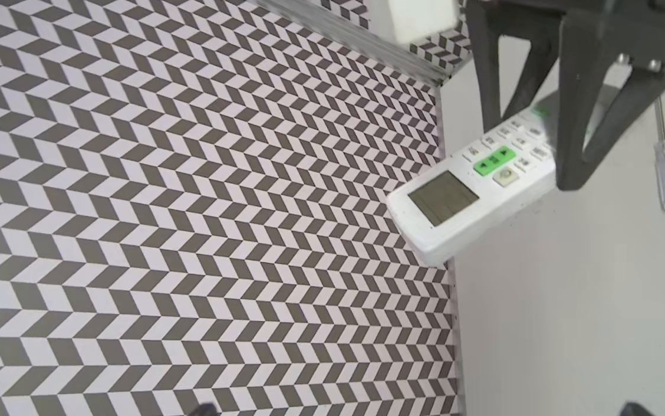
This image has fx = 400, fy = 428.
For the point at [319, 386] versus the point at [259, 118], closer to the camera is the point at [319, 386].
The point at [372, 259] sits 65.3 centimeters from the camera.
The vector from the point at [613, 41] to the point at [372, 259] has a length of 53.8 centimeters.
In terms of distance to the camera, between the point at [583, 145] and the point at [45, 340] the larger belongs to the point at [45, 340].
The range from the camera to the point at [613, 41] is 13.5 centimeters.
